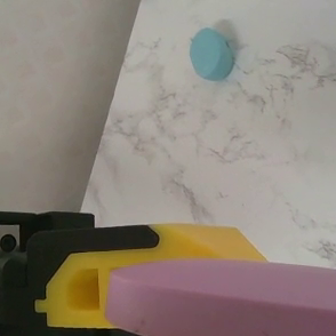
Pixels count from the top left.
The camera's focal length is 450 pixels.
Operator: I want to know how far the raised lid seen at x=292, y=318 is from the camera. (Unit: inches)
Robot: 2.2 in
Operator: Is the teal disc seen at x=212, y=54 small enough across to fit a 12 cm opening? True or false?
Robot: true
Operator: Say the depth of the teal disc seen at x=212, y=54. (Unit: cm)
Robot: 47.5 cm
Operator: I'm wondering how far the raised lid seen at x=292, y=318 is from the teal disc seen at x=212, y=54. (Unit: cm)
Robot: 45.3 cm
